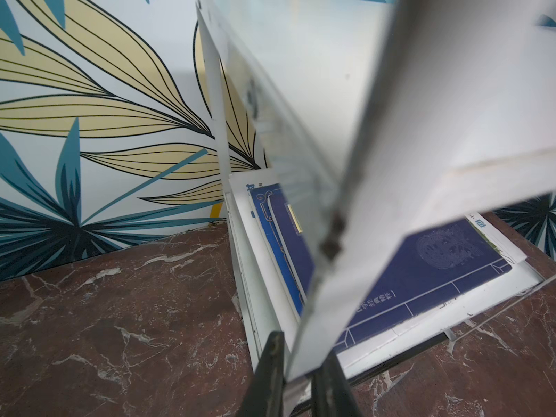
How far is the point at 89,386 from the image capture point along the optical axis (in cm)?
29.9

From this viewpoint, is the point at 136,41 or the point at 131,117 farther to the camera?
the point at 131,117

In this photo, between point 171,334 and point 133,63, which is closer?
point 133,63

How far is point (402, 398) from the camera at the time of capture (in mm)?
295

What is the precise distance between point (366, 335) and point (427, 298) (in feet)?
0.180

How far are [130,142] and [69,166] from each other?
8.0 cm

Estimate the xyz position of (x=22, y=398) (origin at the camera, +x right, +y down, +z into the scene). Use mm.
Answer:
(-289, 203, 291)

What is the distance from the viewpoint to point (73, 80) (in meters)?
0.281

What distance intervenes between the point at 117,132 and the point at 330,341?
373mm

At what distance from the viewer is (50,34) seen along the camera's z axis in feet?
0.831

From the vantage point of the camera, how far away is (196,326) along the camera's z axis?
0.348 metres

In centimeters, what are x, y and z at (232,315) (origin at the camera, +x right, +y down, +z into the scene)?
(-6.6, 15.1, 35.9)

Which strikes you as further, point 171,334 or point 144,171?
point 144,171

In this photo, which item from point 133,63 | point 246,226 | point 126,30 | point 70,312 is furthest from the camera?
point 70,312

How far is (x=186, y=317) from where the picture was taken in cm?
35.6

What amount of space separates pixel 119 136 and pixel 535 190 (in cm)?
40.4

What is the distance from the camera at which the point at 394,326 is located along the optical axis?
151mm

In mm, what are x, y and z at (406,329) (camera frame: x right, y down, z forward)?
(88, 77, 152)

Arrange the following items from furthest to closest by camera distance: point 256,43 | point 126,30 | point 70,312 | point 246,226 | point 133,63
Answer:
point 70,312
point 133,63
point 126,30
point 246,226
point 256,43

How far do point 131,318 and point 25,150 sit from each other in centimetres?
23.6

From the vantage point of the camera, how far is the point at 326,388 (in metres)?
0.065

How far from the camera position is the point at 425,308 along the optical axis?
15.6 centimetres

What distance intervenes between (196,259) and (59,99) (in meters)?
0.263
